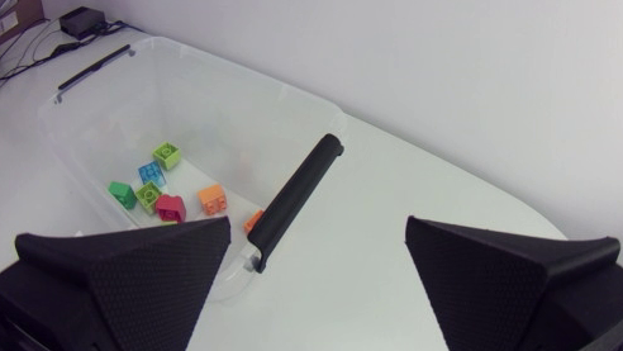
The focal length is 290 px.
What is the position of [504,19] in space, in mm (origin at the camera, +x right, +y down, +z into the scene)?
(277, -217, 298)

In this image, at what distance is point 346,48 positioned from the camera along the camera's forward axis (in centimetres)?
46.1

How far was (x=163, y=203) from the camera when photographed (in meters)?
0.315

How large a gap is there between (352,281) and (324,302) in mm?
43

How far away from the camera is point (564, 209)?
0.426 meters

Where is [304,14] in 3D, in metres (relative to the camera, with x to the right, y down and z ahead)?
(-0.014, -0.283, 0.452)

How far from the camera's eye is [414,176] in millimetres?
454

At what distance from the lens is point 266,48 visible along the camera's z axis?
537 millimetres

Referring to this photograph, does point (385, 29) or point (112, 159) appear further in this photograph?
point (385, 29)

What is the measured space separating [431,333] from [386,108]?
38.1 centimetres

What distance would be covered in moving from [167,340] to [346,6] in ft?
1.573

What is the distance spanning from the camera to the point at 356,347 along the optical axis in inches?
10.91

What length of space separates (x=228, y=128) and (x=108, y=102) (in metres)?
0.160

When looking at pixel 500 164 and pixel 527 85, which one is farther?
pixel 500 164

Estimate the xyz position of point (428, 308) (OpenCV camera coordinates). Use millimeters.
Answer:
(144, 170, 313)

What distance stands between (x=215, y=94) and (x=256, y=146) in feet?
0.244

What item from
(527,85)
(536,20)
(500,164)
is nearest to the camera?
(536,20)

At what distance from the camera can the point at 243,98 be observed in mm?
284

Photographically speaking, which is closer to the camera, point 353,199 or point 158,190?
point 158,190

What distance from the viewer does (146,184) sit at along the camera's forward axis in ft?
1.119

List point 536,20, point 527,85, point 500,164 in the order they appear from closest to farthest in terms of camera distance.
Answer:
point 536,20 → point 527,85 → point 500,164

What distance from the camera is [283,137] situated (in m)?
0.287

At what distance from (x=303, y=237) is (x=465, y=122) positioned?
1.092 ft
